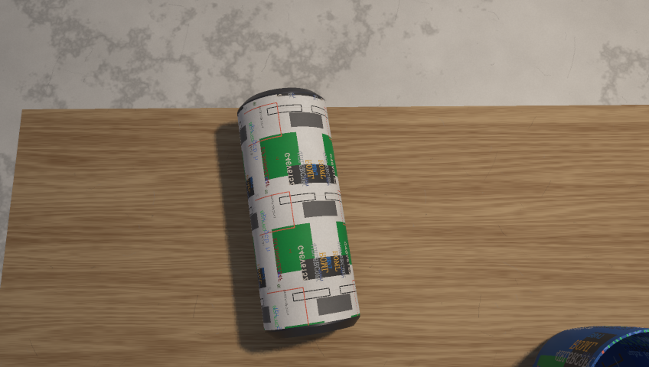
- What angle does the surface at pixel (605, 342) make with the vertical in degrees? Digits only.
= 1
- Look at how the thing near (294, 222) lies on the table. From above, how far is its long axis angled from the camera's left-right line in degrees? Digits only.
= 81
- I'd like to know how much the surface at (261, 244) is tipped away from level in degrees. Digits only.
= 51
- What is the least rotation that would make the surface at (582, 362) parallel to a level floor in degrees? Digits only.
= 90
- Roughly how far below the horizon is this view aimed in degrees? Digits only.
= 78
